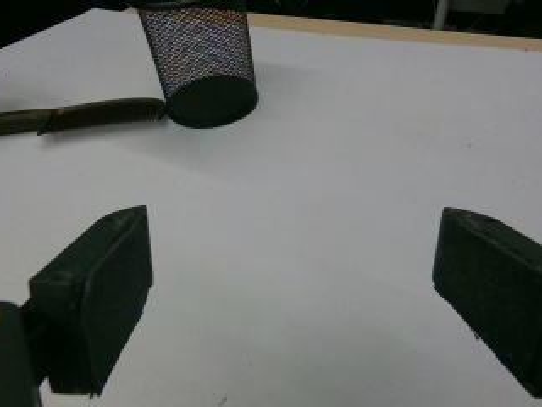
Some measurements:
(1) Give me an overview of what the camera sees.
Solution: A pale, flat work surface fills most of the view, with a black mesh container and a dark comb-like object near the upper left. Two dark gripper fingers reach in from the left and right sides, with an empty gap between them. Beyond the far edge of the surface, the background is dark.
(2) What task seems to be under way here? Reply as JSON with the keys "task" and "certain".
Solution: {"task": "possibly getting ready to pick up or move an object on the table", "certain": false}
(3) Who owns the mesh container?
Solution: The photo doesn't show who owns it, so I can't tell.
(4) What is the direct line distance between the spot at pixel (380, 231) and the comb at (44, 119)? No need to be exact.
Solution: 30 centimeters
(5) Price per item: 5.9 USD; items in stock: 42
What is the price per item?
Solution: The price per item is 5.9 USD.
